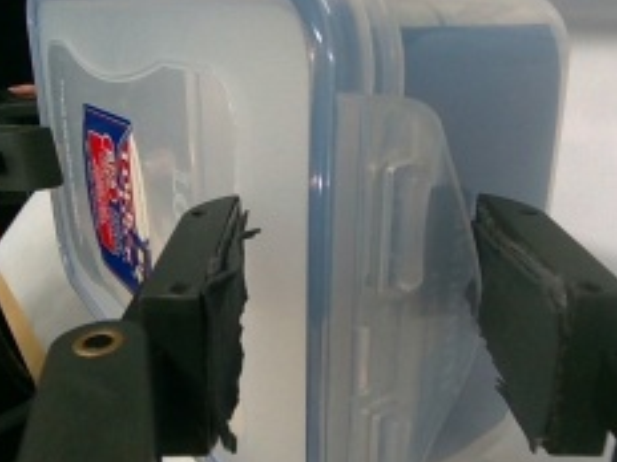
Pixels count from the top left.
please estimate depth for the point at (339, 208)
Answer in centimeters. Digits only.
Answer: 8.5
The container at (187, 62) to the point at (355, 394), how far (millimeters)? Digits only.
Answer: 95
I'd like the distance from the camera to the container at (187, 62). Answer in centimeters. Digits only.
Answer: 14.6
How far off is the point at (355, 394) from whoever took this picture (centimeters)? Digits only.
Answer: 9.5
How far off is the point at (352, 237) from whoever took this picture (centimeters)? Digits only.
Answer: 8.7
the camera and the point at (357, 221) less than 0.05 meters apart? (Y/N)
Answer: N
